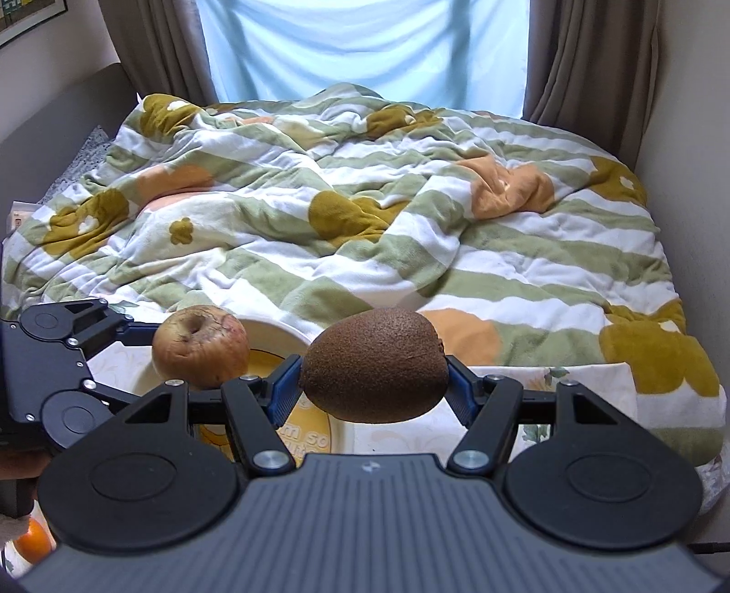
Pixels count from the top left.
With x counting up from the image's left edge, would assigning the brown kiwi at pixel x=376, y=367's x to the apple at pixel x=201, y=346 by mistake give an x that is too large or too small?
A) too small
B) too large
B
To nest the brown kiwi at pixel x=376, y=367 onto the apple at pixel x=201, y=346, which horizontal direction must the brown kiwi at pixel x=376, y=367 move as the camera sees it: left or right?
A) left
B) right
A
If this were one lens of a stereo pair, which would show the smaller disparity between left and right images: the brown kiwi at pixel x=376, y=367 or the apple at pixel x=201, y=346?
A) the brown kiwi
B) the apple
B
In a depth image where larger numbers mean farther from the camera, which would have the larger value, the brown kiwi at pixel x=376, y=367 or the apple at pixel x=201, y=346?
A) the brown kiwi
B) the apple
B
